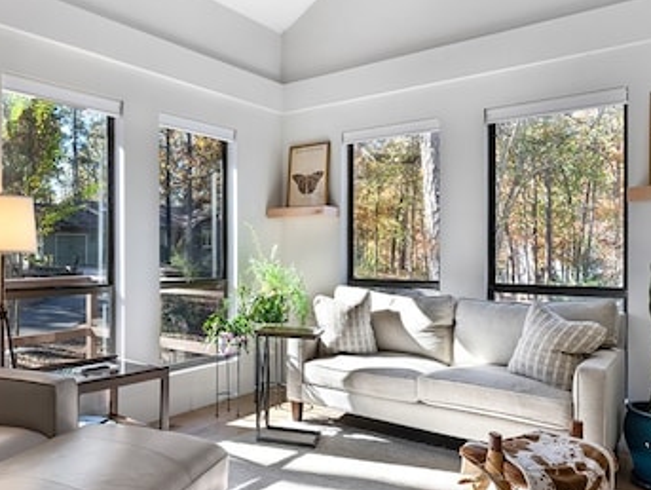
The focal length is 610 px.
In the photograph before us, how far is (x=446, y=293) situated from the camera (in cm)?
461

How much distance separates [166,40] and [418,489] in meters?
3.29

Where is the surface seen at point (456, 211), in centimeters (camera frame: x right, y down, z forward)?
(92, -24, 461)

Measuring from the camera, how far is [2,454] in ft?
6.97

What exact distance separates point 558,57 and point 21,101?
338 cm

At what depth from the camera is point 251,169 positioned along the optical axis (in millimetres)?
5080

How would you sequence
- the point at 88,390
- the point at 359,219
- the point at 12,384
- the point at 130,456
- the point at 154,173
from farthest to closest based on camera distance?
the point at 359,219 > the point at 154,173 > the point at 88,390 > the point at 12,384 > the point at 130,456

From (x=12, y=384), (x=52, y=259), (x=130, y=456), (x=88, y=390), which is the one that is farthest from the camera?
(x=52, y=259)

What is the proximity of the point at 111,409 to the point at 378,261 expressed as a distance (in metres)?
2.44

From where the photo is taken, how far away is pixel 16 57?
3246 millimetres

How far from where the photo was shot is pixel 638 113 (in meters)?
3.99

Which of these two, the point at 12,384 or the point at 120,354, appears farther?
the point at 120,354

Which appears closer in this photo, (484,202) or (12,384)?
(12,384)

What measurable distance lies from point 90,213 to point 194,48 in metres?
1.59

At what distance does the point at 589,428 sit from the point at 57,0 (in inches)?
145

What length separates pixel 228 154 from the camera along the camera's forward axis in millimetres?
4927

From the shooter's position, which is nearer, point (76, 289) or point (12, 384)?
point (12, 384)

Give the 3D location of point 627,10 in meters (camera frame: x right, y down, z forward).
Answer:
(1.77, -1.40, 4.00)

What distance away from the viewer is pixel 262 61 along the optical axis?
5.27 metres

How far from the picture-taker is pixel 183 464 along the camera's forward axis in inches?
80.4

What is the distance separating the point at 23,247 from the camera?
284cm

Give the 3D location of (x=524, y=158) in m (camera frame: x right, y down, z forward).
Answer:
(1.33, -0.59, 4.42)

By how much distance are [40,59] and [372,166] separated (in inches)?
106
